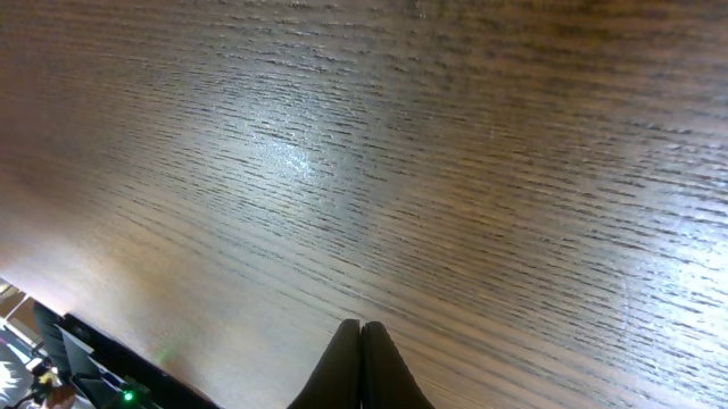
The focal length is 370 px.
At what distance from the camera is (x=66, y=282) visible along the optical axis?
0.403 meters

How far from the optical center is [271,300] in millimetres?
165

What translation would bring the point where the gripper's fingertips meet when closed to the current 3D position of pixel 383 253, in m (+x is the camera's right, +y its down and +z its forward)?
(0.007, -0.020, 0.013)

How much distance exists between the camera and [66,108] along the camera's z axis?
5.88 inches

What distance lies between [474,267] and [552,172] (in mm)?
33

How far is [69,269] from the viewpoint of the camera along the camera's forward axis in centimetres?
35.2

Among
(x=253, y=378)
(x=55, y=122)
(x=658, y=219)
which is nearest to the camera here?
(x=658, y=219)

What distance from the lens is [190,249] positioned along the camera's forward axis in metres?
0.175

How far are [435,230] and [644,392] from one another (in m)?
0.066

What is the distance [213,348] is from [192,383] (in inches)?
7.09

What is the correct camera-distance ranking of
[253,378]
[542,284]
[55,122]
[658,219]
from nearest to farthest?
[658,219] < [542,284] < [55,122] < [253,378]

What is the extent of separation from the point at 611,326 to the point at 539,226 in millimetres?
31

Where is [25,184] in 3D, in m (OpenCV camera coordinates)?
(-0.225, -0.013, 0.245)

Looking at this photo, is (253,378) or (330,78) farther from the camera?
(253,378)

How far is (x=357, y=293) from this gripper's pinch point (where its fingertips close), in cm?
3.3

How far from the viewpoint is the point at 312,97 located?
8.5cm

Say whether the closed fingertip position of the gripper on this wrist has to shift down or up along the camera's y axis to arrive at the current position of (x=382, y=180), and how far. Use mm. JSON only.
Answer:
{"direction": "up", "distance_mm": 41}

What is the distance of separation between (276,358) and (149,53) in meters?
0.170

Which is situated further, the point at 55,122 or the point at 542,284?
the point at 55,122

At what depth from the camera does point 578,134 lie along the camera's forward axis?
2.48 inches

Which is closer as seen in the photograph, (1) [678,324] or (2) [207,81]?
(1) [678,324]

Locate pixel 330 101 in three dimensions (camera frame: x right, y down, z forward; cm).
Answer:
(-0.7, -2.3, 8.4)

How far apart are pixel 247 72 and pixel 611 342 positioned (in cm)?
10.9

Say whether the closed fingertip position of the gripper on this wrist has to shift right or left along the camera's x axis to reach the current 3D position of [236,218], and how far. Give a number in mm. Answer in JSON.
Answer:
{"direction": "left", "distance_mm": 46}

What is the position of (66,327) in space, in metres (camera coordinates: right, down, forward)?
(-0.430, 0.182, 0.534)

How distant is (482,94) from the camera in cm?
6.7

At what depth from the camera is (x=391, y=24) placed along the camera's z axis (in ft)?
0.219
